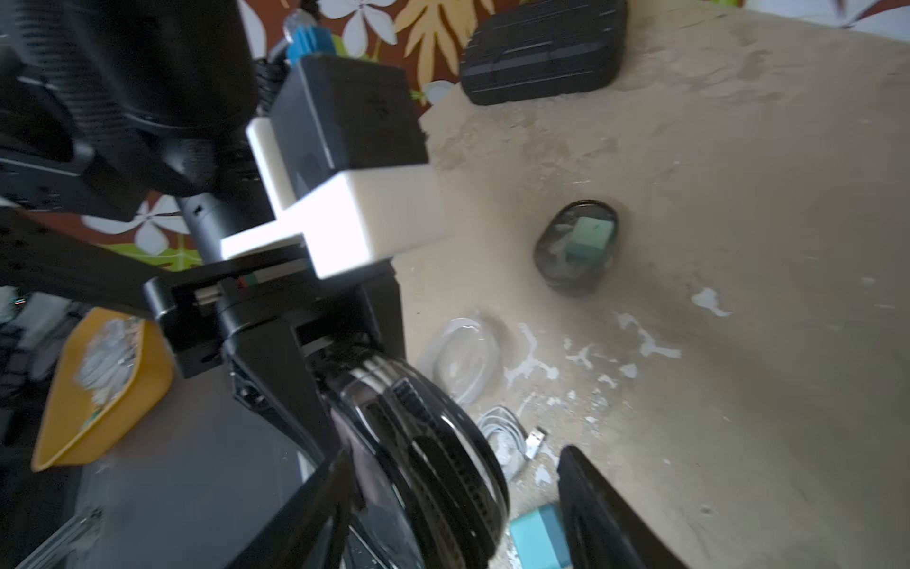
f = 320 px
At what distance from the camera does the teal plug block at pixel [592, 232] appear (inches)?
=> Around 13.9 inches.
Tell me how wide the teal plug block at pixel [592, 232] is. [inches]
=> My estimate is 1.6 inches.
